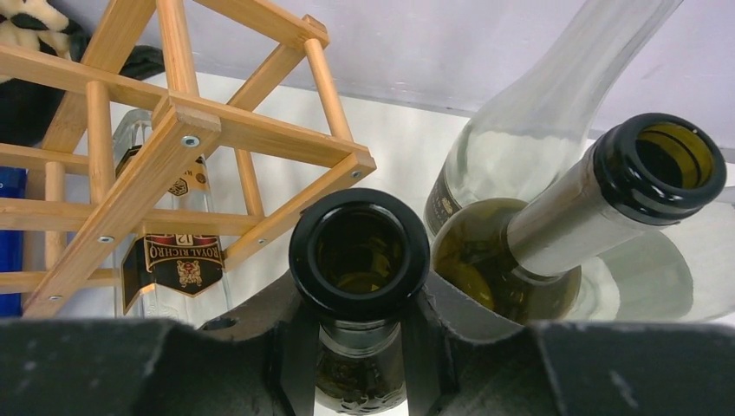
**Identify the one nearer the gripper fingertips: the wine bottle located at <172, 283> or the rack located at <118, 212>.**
The rack

